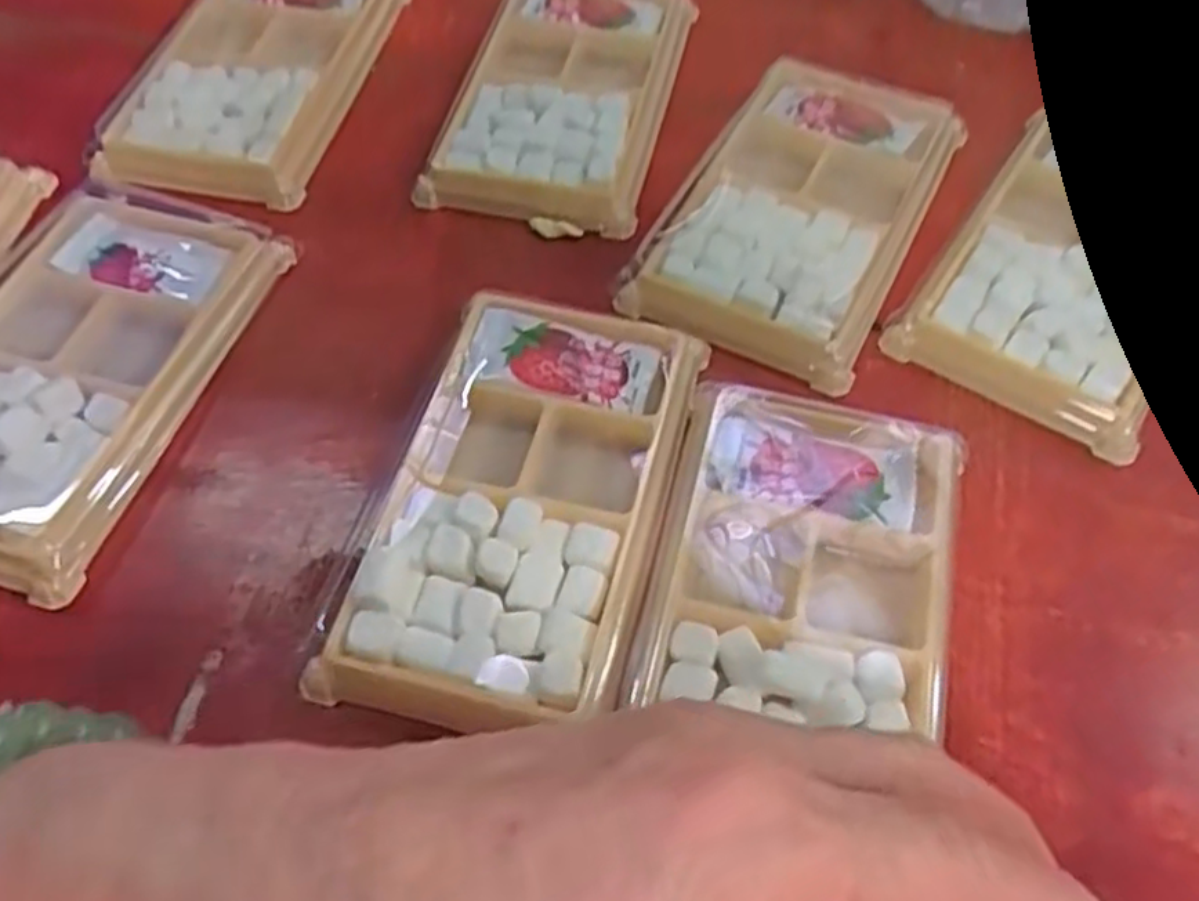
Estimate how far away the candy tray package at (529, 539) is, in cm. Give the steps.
Edge pixels: (560, 305), (448, 728)
Physical size ≈ 12.5 cm
Size in pixels = sqrt((560 - 448)^2 + (728 - 305)^2) = 438 px
Focal length ≈ 940 px
Distance from the camera = focal length * physical size / size in pixels = 940 * 12.5 / 438 = 26.8 cm
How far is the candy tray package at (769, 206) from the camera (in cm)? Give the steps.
Edge pixels: (849, 76), (724, 349)
Physical size ≈ 10.6 cm
Size in pixels = sqrt((849 - 724)^2 + (349 - 76)^2) = 300 px
Distance from the camera = focal length * physical size / size in pixels = 940 * 10.6 / 300 = 33.2 cm
